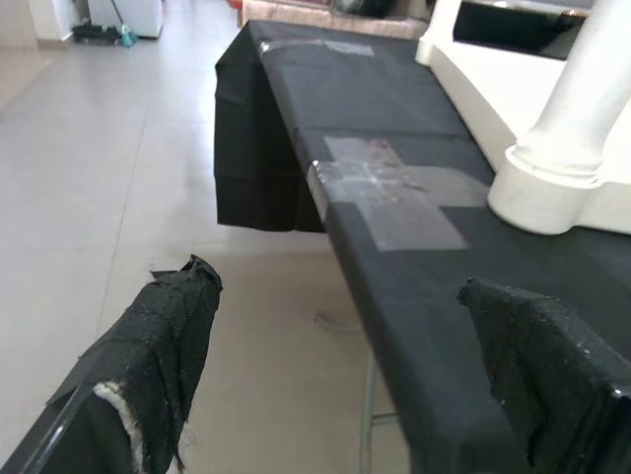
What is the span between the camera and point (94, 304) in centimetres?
95.5

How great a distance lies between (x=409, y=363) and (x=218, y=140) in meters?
0.809

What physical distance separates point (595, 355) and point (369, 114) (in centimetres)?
39.0

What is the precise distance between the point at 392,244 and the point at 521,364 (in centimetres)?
16.8

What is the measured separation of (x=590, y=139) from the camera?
0.276 metres

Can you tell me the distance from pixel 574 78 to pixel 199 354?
0.299 m

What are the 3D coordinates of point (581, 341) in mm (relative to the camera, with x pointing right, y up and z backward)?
(44, -18, -68)

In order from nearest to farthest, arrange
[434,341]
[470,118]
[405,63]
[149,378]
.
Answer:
[149,378]
[434,341]
[470,118]
[405,63]

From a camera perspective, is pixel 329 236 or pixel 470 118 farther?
pixel 470 118

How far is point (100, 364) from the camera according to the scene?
0.061 meters

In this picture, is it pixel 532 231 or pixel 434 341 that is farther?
pixel 532 231

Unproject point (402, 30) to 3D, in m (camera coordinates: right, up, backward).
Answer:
(0.207, 0.517, -0.997)

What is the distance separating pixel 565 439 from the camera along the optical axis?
0.066m

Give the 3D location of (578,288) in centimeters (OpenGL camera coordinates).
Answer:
(15.9, -3.2, -24.5)

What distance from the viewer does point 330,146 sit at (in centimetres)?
34.9

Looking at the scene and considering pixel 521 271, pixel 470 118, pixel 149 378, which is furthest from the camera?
pixel 470 118

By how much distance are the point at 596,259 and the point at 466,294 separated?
0.228 m

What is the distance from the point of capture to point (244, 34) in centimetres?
74.8

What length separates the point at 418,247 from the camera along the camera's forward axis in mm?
246

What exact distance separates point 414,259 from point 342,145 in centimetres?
15.3

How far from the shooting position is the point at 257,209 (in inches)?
39.48

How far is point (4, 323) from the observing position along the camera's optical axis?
34.51 inches
